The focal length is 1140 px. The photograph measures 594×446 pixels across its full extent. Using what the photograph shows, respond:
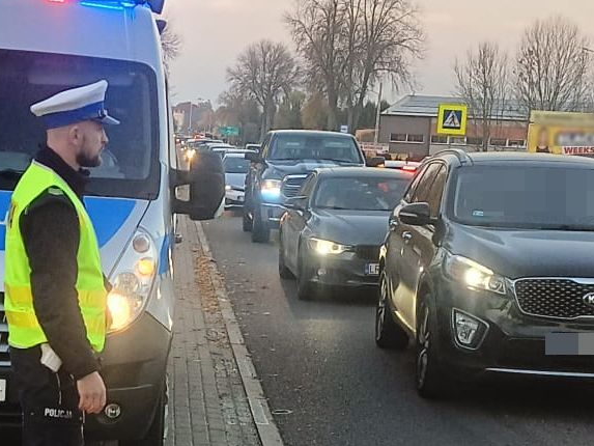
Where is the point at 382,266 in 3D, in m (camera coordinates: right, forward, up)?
(0.81, 10.93, -0.41)

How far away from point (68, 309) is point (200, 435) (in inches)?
141

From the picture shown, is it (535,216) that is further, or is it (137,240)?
(535,216)

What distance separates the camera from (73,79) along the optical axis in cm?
645

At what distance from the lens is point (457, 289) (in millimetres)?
7923

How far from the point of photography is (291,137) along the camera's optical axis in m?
23.5

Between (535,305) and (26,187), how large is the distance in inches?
184

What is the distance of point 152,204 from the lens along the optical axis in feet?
19.4

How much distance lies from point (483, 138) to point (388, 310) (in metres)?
59.5

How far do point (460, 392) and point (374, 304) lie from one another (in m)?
5.08

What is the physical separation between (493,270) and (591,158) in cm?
249

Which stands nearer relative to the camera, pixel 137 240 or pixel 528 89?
pixel 137 240

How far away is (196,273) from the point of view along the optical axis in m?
16.5

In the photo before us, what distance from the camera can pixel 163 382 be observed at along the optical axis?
5.62m

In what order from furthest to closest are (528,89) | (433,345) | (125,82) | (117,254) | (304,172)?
(528,89), (304,172), (433,345), (125,82), (117,254)

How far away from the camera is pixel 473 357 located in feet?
25.4

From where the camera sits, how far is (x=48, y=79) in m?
6.42

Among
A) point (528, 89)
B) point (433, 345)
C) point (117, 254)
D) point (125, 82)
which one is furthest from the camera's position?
point (528, 89)

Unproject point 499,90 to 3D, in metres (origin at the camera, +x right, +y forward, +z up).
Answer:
(11.83, 67.95, 7.75)

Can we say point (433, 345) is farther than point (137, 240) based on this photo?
Yes

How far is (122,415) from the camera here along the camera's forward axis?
5454 millimetres

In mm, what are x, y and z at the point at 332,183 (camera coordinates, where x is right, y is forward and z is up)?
(463, 15138, 527)

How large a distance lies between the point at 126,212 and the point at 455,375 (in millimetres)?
3109
